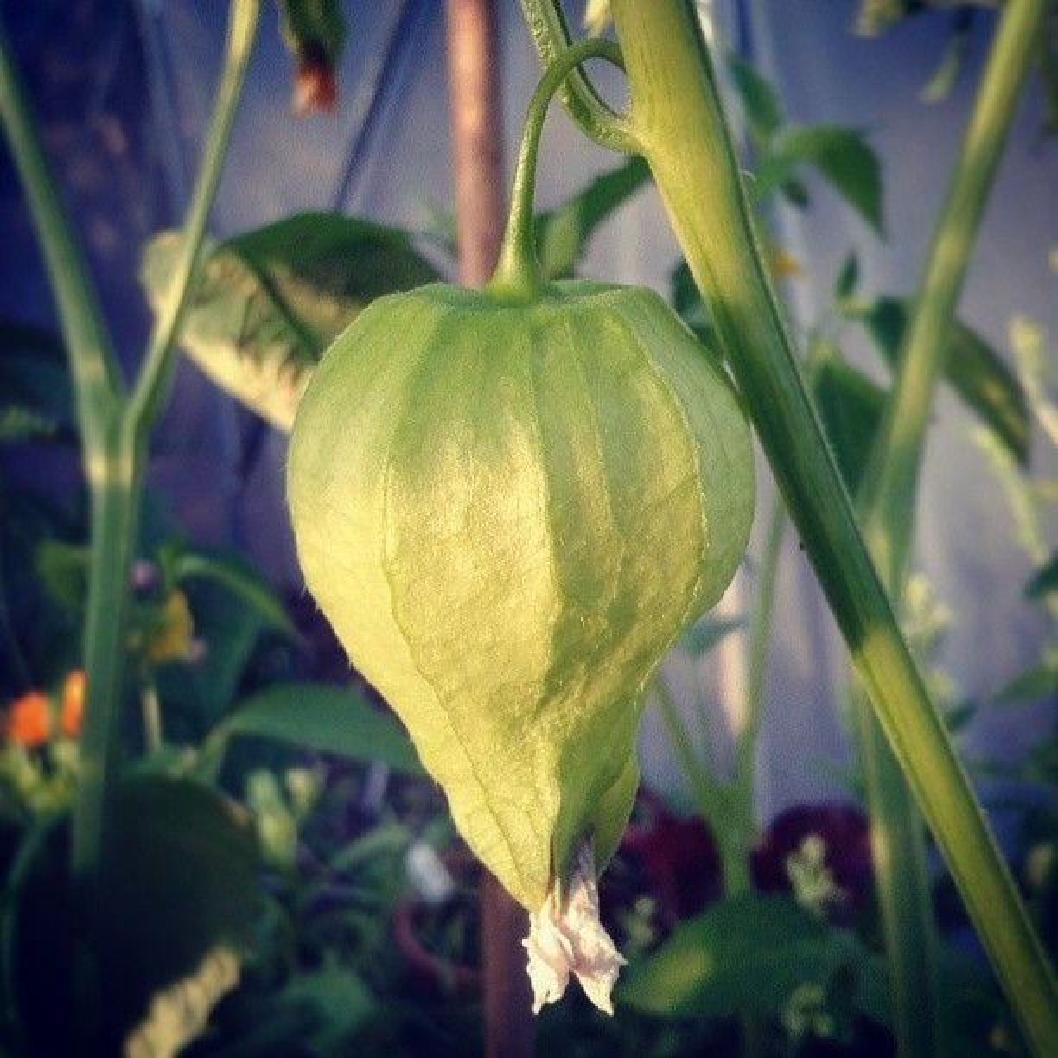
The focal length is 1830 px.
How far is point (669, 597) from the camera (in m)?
0.14
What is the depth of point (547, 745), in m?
0.14
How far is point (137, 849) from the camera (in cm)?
25.5
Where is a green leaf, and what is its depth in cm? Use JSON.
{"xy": [282, 299], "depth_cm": 21.2}
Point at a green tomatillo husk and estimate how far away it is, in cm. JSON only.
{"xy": [521, 545], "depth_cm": 14.1}
